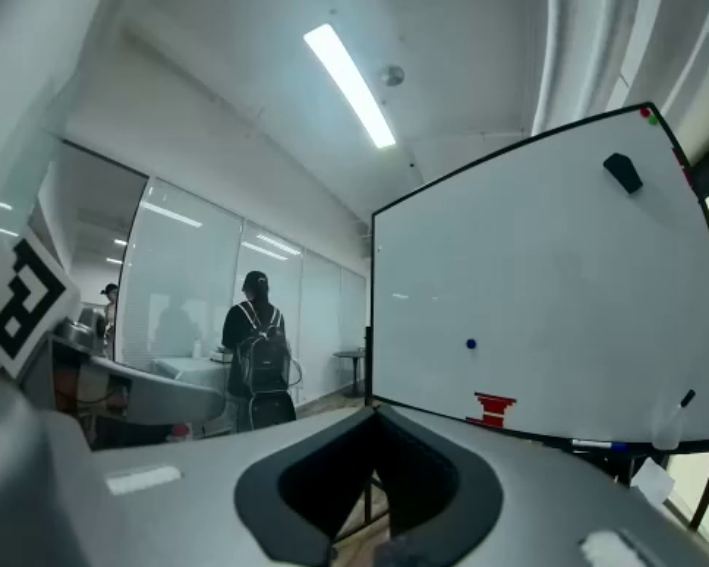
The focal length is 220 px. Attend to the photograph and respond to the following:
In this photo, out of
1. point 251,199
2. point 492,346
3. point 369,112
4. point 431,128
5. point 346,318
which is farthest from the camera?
point 346,318

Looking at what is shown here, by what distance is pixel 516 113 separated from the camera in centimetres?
136.8

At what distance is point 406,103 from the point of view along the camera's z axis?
1.752 m

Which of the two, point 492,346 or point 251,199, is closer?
point 492,346

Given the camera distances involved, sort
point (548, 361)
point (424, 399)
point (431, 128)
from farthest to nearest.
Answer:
1. point (431, 128)
2. point (424, 399)
3. point (548, 361)

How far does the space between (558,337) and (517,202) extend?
1.376 ft

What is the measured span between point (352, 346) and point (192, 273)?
2.946 m

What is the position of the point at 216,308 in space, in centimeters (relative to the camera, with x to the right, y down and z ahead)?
(-147.7, 24.6, 217.3)

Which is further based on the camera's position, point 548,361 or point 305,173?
point 305,173

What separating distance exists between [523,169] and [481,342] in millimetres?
577

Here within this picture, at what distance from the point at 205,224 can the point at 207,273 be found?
0.519 metres

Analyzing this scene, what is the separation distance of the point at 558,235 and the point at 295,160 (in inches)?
127.89

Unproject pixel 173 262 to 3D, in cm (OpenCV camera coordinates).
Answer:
(-174.5, -21.8, 184.7)

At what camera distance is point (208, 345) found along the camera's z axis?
204.0 centimetres

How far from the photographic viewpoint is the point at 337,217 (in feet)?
13.014

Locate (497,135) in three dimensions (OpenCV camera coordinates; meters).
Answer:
(1.335, -1.462, 1.677)

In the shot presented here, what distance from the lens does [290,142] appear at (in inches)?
100.22

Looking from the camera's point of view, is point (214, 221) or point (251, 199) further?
point (251, 199)

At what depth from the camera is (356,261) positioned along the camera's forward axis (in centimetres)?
453.8

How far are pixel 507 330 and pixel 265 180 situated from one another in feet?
10.208

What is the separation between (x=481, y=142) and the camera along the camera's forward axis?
6.067ft

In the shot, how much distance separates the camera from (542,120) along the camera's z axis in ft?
3.455

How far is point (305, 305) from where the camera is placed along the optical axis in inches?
129.43
